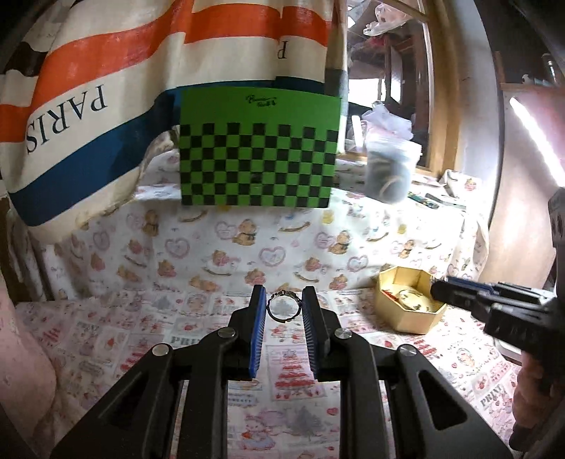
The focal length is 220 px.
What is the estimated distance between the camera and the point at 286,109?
0.193 meters

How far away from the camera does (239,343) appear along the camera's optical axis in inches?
3.01

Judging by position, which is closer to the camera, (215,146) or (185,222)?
(215,146)

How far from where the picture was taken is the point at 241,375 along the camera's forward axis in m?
0.067

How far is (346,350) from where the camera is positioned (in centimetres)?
6.7

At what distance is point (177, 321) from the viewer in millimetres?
235

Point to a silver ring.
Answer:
(283, 307)

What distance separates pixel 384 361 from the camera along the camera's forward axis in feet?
0.208

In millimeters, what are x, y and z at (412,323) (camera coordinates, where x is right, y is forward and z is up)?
(173, 231, -116)

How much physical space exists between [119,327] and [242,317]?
9.42 inches

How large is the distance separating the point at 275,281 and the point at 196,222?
13.9 cm

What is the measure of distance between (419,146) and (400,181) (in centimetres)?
6.6

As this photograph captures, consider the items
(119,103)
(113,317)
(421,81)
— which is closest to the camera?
(119,103)

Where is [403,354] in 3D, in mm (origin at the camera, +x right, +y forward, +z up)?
(44, 60, -42)

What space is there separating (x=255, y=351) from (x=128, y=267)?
296mm

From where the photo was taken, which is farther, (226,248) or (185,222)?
(226,248)

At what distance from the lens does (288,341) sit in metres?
0.232

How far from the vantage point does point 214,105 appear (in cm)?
18.2
